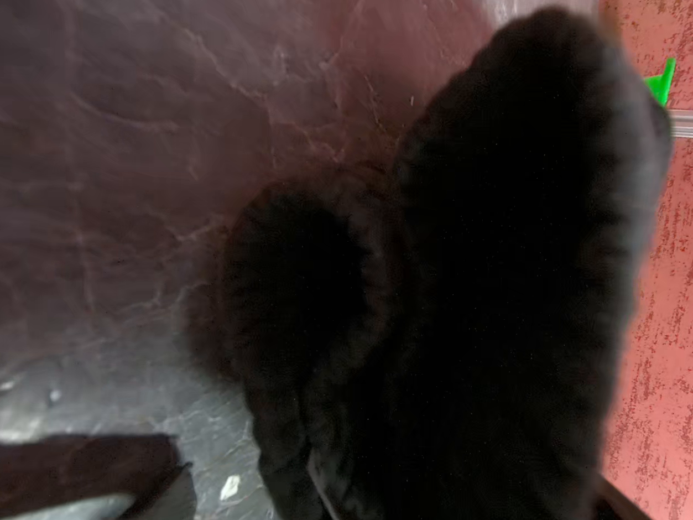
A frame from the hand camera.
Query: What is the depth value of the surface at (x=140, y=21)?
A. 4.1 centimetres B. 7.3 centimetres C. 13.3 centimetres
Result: B. 7.3 centimetres
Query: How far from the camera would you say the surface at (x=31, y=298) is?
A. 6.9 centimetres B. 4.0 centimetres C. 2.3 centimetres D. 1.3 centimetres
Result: A. 6.9 centimetres
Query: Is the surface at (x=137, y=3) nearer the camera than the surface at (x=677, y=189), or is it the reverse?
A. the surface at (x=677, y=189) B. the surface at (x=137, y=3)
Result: B. the surface at (x=137, y=3)
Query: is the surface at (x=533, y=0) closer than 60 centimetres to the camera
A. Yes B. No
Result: A. Yes
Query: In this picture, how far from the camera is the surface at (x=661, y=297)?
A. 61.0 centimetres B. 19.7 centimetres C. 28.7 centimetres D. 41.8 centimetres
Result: A. 61.0 centimetres
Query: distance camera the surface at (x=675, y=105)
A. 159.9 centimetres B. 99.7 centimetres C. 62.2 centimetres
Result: C. 62.2 centimetres
